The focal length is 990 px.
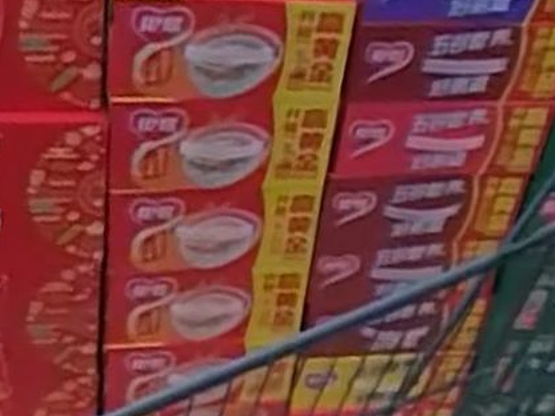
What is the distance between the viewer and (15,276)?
1251 millimetres

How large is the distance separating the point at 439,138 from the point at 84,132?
44.6cm

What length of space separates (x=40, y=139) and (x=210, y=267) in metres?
0.297

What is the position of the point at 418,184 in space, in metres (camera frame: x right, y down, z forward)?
(0.181, -0.030, 1.316)

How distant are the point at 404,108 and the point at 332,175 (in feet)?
0.413

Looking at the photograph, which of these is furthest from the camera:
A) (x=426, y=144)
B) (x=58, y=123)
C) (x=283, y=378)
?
(x=283, y=378)

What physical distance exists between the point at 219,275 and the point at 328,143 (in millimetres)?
234

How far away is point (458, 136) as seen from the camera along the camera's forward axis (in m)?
1.280

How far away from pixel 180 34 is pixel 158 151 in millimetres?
160

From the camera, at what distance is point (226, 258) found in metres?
1.318

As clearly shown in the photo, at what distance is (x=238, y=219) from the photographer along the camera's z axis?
127.7cm

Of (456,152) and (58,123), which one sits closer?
(58,123)

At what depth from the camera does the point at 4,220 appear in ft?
3.940

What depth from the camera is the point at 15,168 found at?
1164 mm

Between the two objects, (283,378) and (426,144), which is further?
(283,378)

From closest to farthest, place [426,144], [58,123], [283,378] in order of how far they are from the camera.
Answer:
[58,123], [426,144], [283,378]

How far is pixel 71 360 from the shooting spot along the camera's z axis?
1351mm

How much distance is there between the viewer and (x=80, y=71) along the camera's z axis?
113.4cm

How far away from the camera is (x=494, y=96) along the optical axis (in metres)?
1.250

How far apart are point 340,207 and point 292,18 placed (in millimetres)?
298

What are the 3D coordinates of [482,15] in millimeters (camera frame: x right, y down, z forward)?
(232, -220, 1172)

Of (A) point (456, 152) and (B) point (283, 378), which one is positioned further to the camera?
(B) point (283, 378)

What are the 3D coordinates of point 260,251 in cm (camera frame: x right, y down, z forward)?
(-2.4, 5.8, 132.2)
